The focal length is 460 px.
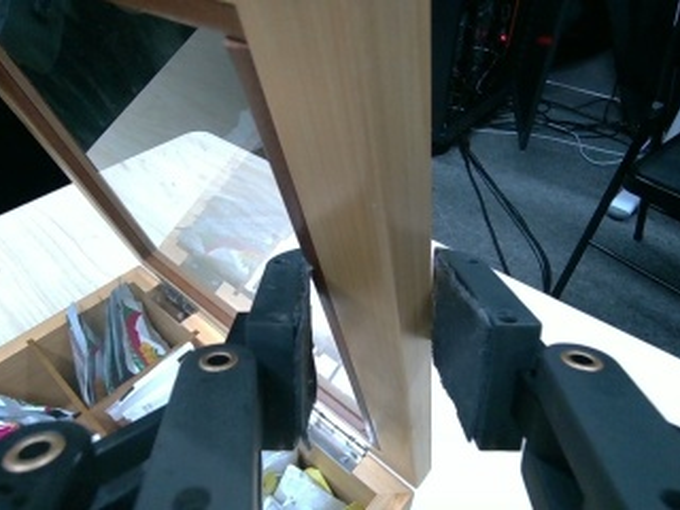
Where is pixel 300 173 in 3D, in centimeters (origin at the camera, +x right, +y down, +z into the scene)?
(-0.6, -1.3, 7.4)

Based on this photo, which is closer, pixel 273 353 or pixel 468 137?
pixel 273 353

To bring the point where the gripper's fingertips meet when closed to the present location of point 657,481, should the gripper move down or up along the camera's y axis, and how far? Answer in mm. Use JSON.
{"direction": "down", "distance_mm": 17}

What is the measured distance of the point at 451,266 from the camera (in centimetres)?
9.1

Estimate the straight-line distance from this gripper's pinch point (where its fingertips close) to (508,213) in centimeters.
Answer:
150.0

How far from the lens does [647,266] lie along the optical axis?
1.327m

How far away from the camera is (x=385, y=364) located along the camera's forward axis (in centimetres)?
10.7

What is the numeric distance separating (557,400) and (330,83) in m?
0.052

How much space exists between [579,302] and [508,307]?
1304 millimetres

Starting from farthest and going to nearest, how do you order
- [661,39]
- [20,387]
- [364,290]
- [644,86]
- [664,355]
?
[644,86]
[661,39]
[664,355]
[20,387]
[364,290]

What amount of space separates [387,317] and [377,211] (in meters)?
0.029

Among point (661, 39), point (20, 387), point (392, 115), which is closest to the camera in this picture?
point (392, 115)

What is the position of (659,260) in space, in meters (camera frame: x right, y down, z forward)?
(0.924, 0.015, 1.345)

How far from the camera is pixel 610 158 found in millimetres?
1742

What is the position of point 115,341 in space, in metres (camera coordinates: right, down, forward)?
(-0.130, 0.050, 0.265)

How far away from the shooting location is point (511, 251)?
4.523 ft

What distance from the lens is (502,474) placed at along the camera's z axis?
28.7 centimetres

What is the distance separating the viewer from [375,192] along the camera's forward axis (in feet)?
0.218

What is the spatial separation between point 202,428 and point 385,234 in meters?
0.038

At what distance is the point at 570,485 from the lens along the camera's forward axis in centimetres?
6.5

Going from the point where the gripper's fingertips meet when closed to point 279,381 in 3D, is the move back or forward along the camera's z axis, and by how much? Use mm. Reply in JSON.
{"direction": "back", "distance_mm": 40}

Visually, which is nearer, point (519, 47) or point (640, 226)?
point (640, 226)

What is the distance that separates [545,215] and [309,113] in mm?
1579

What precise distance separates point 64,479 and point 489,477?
0.288m

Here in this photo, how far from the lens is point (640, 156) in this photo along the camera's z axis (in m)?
1.038

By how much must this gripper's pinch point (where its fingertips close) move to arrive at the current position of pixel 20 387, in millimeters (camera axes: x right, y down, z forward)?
(-199, 74, 159)

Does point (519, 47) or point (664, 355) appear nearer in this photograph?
point (664, 355)
